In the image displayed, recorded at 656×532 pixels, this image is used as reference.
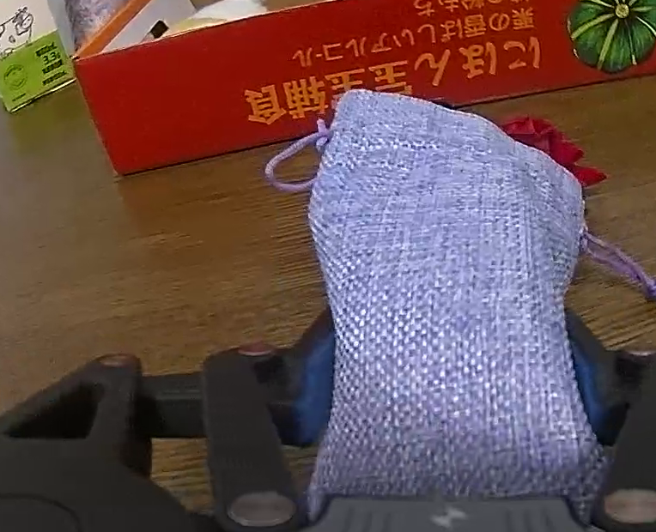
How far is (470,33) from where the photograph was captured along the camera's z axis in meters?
0.297

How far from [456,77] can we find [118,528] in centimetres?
29.3

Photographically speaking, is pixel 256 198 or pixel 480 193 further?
pixel 256 198

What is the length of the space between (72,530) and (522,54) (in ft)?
1.002

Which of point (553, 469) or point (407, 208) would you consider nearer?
point (553, 469)

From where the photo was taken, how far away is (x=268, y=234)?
0.273 m

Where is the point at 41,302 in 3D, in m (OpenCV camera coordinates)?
(-0.131, 0.020, 0.272)

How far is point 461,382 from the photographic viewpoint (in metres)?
0.112

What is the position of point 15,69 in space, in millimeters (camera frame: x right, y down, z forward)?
(-282, -158, 498)

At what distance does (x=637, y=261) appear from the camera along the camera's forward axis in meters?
0.206

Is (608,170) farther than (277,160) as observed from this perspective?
No

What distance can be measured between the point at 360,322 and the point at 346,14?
0.690 ft

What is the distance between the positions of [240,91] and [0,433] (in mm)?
262

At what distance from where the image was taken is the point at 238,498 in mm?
69

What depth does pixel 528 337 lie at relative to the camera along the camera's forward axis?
0.115m

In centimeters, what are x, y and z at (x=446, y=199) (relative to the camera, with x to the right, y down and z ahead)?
(2.8, -1.6, 14.8)

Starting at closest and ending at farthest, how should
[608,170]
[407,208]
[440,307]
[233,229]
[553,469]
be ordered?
[553,469] < [440,307] < [407,208] < [608,170] < [233,229]

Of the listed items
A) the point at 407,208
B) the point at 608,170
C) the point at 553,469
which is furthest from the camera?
the point at 608,170

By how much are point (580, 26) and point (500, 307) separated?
235 mm

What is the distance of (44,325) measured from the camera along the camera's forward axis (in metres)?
0.259

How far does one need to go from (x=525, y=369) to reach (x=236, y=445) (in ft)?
0.184

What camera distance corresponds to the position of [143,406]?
0.315 feet

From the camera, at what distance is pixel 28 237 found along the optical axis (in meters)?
0.323
